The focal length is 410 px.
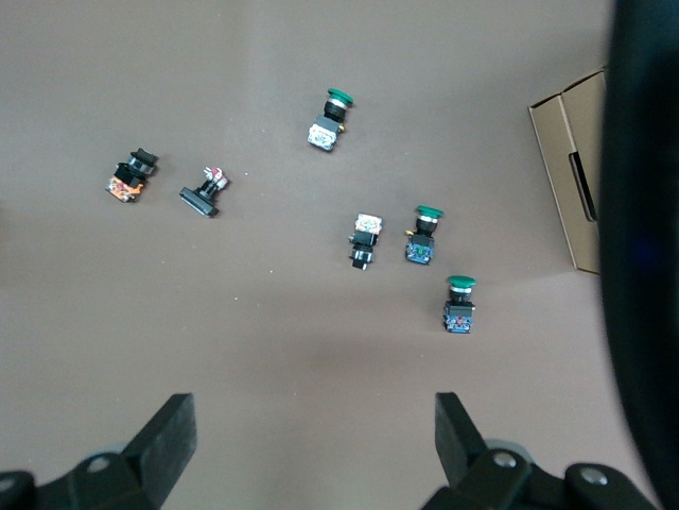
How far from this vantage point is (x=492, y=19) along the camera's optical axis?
55.2 cm

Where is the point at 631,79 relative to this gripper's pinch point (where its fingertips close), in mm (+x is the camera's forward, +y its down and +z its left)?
(85, -168, -188)

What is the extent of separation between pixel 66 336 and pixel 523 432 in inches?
28.10

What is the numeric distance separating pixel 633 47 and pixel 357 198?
14.72 inches

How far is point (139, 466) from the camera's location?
0.113m

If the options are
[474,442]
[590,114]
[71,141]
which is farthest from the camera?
[71,141]

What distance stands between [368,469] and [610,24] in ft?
2.361

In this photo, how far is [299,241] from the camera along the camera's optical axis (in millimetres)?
596

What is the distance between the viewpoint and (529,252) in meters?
0.586

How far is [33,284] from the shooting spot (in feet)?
2.028

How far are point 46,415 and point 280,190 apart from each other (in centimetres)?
51.6

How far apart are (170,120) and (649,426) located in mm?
622

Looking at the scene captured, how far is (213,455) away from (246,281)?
0.931 ft

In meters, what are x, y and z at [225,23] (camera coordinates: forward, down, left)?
(0.564, -0.322, 0.162)

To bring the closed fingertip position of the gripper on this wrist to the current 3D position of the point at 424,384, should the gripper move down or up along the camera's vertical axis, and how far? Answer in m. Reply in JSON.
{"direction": "down", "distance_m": 0.131}

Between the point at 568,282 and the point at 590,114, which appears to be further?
the point at 568,282

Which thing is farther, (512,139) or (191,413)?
(512,139)

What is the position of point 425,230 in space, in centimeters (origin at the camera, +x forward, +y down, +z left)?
(57.4, -3.7, -11.7)

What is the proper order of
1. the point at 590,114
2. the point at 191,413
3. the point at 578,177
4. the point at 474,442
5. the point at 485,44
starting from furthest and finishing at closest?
the point at 485,44, the point at 578,177, the point at 590,114, the point at 191,413, the point at 474,442

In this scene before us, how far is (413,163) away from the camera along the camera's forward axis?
1.895 feet

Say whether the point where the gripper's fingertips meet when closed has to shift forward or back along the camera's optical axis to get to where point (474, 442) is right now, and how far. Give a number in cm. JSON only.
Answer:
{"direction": "back", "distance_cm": 4.9}

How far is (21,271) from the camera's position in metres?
0.617

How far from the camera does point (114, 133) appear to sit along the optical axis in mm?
588

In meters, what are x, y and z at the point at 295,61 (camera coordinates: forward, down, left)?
(0.567, -0.271, 0.065)

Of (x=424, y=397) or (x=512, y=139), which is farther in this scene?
(x=424, y=397)

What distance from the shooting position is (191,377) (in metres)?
0.626

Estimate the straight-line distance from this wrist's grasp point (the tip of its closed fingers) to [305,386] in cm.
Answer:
47.9
